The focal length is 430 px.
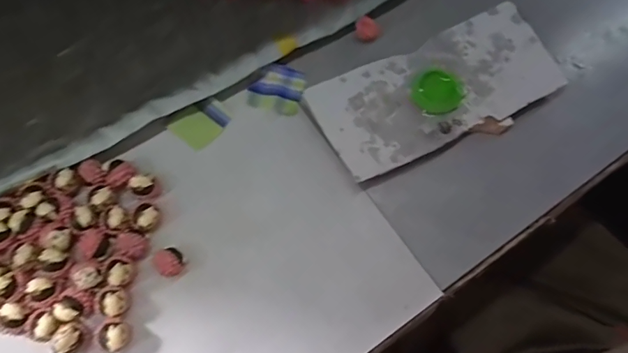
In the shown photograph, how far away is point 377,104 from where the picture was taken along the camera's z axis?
1.059 ft

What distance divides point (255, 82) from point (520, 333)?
374mm

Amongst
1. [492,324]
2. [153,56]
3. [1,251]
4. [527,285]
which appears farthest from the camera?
[527,285]

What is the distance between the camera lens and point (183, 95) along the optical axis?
1.070 feet

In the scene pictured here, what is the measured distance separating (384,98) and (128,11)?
8.75 inches

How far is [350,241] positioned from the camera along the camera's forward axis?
30.5cm

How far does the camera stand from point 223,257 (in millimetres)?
301

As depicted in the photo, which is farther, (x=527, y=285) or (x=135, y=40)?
(x=527, y=285)

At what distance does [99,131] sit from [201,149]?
0.073 metres

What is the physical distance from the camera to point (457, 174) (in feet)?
1.075

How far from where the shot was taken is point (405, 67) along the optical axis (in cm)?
33.9

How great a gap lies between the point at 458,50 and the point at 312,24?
4.73 inches

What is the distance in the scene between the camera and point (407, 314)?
0.951 ft

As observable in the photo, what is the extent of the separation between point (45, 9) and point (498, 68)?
1.235ft

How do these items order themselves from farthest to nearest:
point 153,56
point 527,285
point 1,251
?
1. point 527,285
2. point 153,56
3. point 1,251

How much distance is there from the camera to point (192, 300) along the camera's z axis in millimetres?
291

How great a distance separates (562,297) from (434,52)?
34.6cm

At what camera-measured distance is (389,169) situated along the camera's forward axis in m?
0.308

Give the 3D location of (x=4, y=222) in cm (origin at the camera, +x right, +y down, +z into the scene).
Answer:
(-20.8, 3.1, 28.9)

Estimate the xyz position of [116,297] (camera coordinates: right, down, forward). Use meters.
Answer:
(-0.124, 0.076, 0.272)

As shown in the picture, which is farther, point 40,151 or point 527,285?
point 527,285

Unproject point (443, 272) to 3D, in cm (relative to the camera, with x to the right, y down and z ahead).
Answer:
(9.0, 6.7, 30.0)

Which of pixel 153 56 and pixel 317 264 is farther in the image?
pixel 153 56
